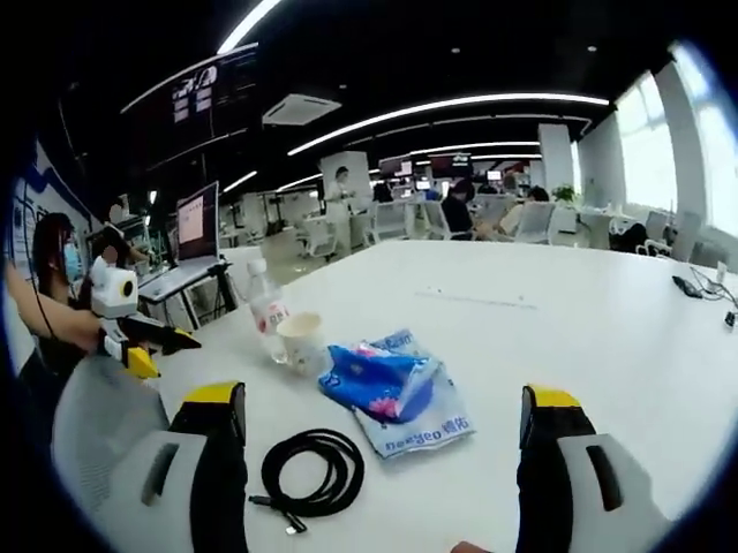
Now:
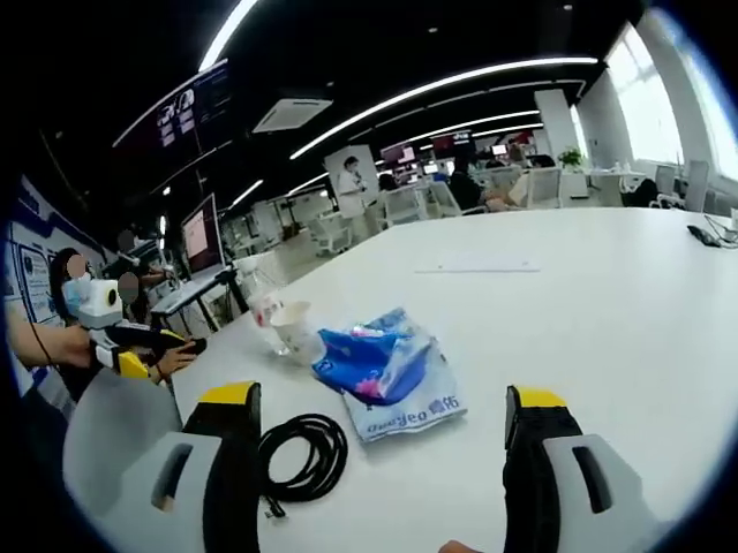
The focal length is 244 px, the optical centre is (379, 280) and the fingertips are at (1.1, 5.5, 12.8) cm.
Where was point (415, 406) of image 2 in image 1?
[430, 425]
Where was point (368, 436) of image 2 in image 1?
[388, 453]
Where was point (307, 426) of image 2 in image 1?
[318, 441]
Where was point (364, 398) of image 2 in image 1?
[379, 416]
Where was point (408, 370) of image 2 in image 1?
[420, 392]
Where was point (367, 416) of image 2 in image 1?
[383, 434]
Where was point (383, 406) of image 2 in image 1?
[397, 424]
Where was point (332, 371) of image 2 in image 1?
[340, 387]
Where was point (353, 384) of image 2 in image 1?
[366, 402]
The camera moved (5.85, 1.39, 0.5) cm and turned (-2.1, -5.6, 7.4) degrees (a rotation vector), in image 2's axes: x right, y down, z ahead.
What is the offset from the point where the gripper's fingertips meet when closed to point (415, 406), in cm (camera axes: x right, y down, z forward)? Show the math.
Match in image 1: (430, 425)
Lens distortion: too large to triangulate
Depth ≈ 21.6 cm
Right of the camera ≈ 3.5 cm
Down from the camera ≈ 12.4 cm
From the fingertips = (right, down, depth) - fingertips = (3.5, 12.4, 21.6) - (1.1, 5.5, 12.8) = (2.4, 6.9, 8.8) cm
If I closed now, would that point be between the fingertips? no
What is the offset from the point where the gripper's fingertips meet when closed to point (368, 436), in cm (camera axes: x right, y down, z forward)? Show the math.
Match in image 1: (388, 453)
Lens distortion: too large to triangulate
Depth ≈ 18.5 cm
Right of the camera ≈ -1.0 cm
Down from the camera ≈ 13.8 cm
From the fingertips = (right, down, depth) - fingertips = (-1.0, 13.8, 18.5) - (1.1, 5.5, 12.8) = (-2.1, 8.3, 5.7) cm
If I closed now, would that point be between the fingertips? no
